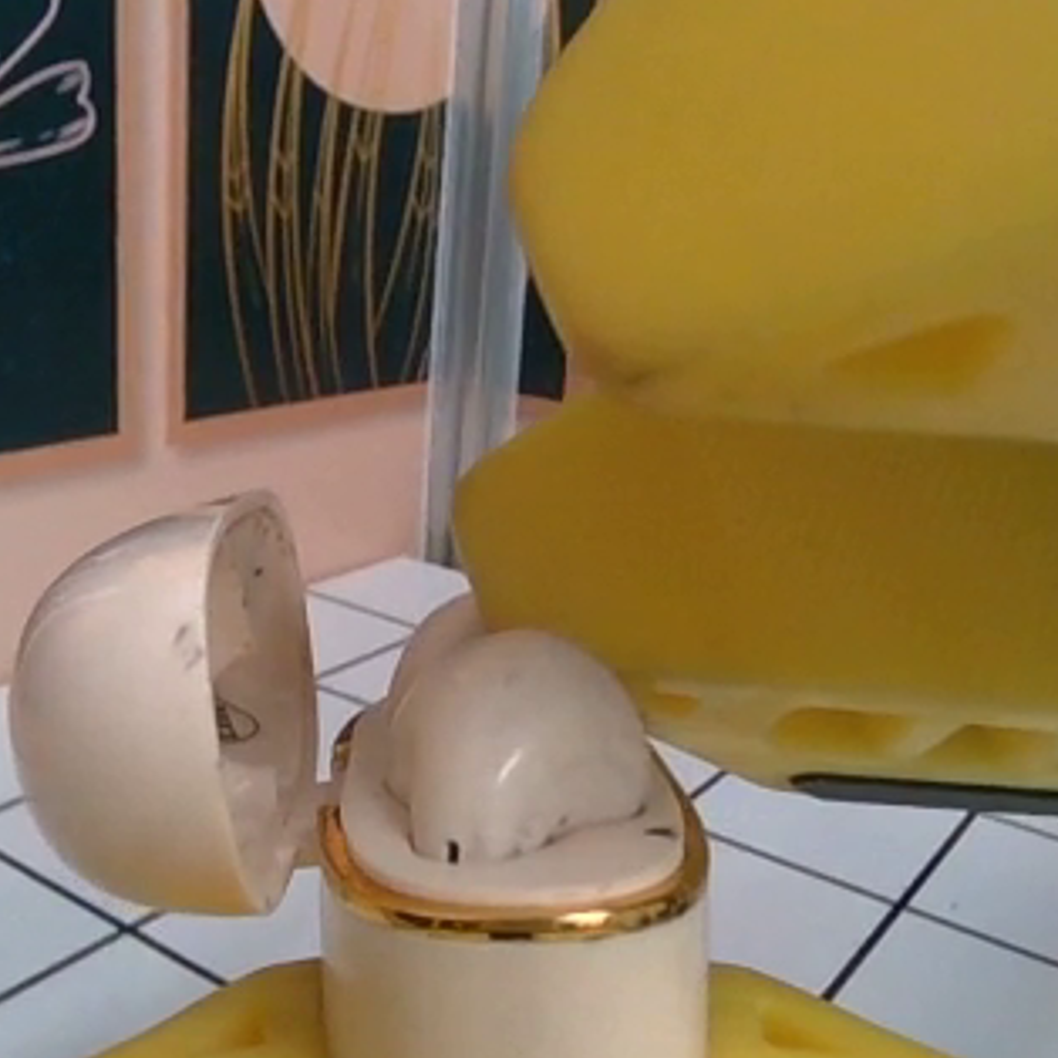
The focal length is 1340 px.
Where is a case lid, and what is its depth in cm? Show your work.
Location: (163, 689)
Edges: (155, 520), (170, 908)
Apparent size = √((170 − 155)² + (908 − 520)²) = 388 px
Real size ≈ 2.3 cm
Depth = focal length × real size / apparent size = 1340 × 2.3 / 388 = 7.9 cm
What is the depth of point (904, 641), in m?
0.092
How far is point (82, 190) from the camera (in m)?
0.609
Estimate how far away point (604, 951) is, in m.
0.064
